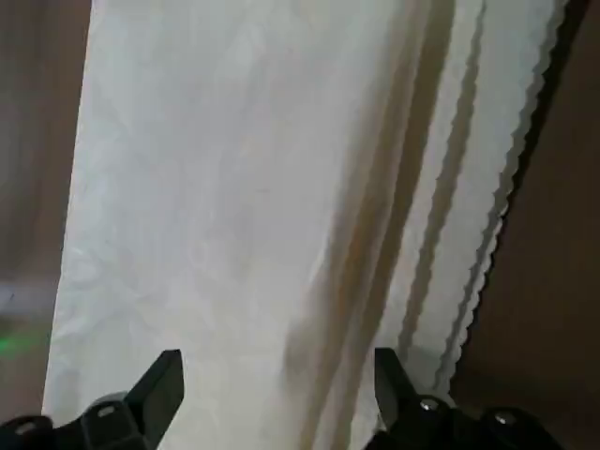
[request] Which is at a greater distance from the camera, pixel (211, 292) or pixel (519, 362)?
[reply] That would be pixel (211, 292).
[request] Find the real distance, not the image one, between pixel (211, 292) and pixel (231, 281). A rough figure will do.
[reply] Just about 21 mm.
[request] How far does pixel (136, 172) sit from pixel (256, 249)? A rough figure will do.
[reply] Estimated: 149 mm.
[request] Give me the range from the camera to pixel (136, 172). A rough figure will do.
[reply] Around 287 mm.
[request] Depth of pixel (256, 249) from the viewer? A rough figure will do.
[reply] It's roughly 199 mm from the lens.
